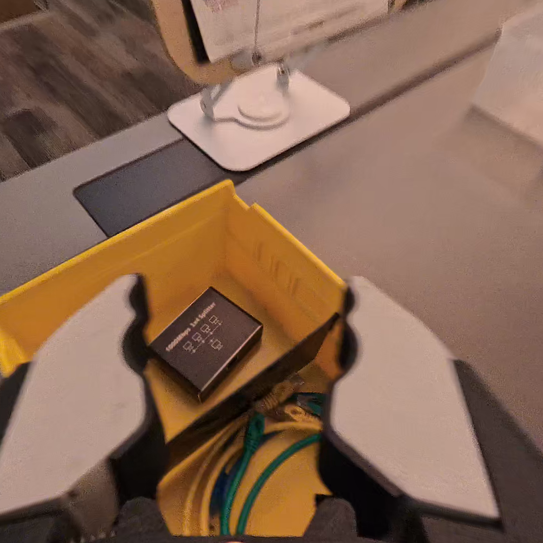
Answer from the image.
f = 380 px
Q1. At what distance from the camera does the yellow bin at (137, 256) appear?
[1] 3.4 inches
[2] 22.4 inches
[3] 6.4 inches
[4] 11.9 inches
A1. 4

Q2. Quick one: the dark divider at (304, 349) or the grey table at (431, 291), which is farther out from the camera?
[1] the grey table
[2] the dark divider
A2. 1

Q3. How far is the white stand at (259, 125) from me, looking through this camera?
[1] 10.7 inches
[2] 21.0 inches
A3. 2

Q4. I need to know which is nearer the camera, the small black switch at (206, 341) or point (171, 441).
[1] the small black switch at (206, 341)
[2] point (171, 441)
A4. 2

